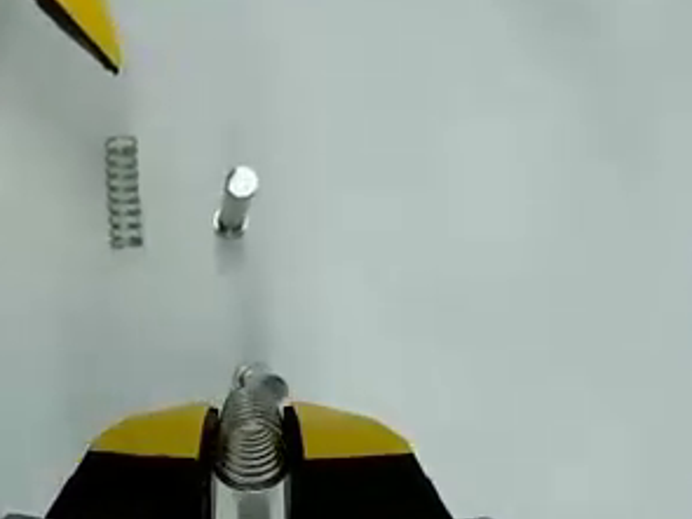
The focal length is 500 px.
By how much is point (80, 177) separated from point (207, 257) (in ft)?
0.241

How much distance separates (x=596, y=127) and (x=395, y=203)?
18.1 centimetres

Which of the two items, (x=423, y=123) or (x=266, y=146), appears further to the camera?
(x=423, y=123)

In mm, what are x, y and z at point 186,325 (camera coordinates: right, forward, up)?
(-69, 211, -30)

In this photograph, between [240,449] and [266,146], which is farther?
[266,146]

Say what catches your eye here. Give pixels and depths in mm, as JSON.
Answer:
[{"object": "spring", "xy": [256, 442], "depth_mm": 108}]

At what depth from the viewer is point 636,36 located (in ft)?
1.211

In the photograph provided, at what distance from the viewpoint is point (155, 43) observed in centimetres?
23.5

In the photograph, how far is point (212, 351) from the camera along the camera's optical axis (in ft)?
0.697

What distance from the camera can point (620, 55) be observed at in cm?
35.1

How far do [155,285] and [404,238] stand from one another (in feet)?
0.404

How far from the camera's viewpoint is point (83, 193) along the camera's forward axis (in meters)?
0.209

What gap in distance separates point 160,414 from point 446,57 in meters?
0.266

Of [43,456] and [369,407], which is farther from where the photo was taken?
[369,407]

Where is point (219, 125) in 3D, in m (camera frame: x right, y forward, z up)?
(-0.062, 0.236, 0.067)

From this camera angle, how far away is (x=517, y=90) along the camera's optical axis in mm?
301

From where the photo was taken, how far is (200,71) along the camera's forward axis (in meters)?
0.239

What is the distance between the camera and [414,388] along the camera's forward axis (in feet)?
0.776
